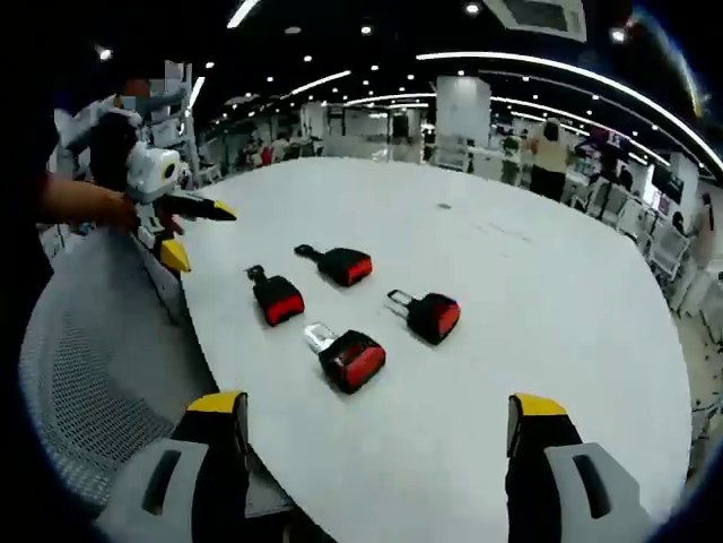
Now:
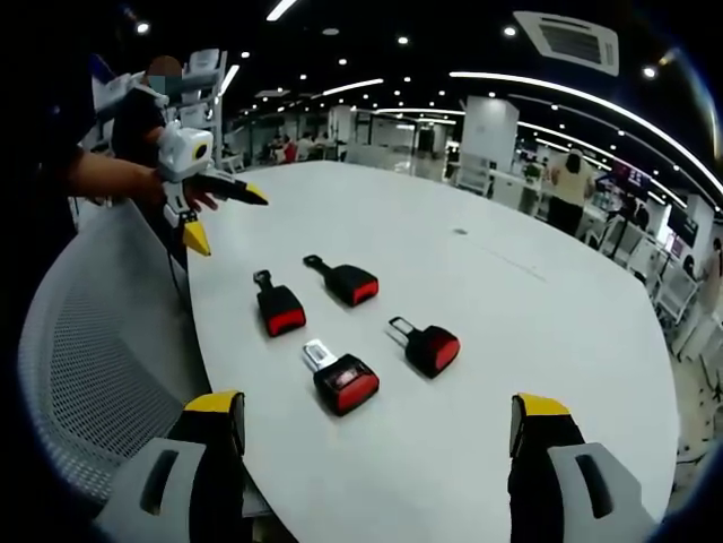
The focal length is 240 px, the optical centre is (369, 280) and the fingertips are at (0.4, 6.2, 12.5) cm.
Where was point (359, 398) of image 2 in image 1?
[368, 372]
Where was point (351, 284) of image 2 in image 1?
[345, 266]
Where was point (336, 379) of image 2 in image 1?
[342, 356]
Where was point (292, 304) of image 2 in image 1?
[289, 292]
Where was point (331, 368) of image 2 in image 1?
[335, 346]
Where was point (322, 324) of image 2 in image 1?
[320, 307]
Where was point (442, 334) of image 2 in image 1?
[441, 300]
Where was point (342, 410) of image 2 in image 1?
[352, 386]
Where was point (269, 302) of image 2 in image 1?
[265, 294]
